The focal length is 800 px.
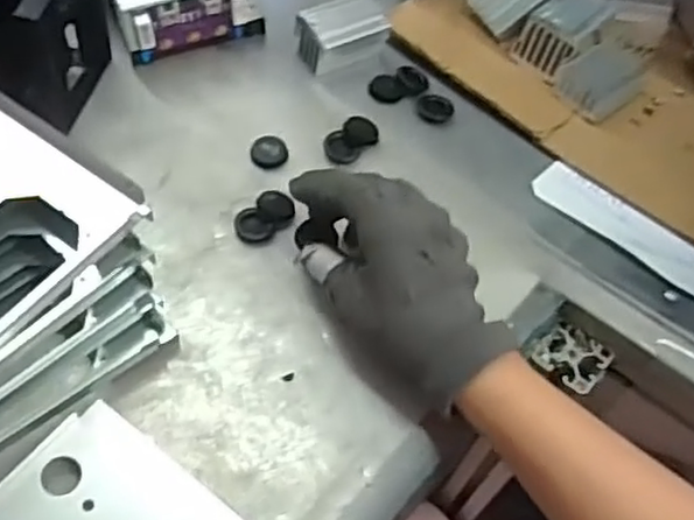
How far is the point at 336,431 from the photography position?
43.2 cm

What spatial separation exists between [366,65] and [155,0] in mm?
156

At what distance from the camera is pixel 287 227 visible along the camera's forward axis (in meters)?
0.504

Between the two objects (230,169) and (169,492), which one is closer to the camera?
(169,492)

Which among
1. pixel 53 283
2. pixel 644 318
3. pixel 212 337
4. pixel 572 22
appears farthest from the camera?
pixel 572 22

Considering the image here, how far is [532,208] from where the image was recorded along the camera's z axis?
54.0cm

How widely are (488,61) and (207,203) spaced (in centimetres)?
24.0

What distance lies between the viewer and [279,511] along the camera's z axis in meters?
0.402

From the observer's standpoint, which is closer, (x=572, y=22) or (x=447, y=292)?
(x=447, y=292)

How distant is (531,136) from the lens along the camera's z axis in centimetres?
57.2

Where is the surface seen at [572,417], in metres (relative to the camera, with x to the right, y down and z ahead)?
(0.110, 0.078, 0.406)

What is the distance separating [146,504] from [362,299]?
152 mm

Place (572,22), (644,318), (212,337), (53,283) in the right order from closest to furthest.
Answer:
(53,283), (212,337), (644,318), (572,22)

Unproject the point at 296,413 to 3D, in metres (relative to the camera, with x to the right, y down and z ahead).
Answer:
(-0.028, 0.084, 0.438)

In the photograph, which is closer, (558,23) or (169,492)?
(169,492)

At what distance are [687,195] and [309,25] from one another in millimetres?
279

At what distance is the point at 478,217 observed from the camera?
535mm

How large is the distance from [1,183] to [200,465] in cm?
18.3

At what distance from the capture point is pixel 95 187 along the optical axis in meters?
0.415

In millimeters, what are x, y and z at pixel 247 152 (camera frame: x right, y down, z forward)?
(-68, -73, 540)

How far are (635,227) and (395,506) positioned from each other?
245 millimetres

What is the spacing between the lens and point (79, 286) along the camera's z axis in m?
0.405

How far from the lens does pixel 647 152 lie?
0.570 m
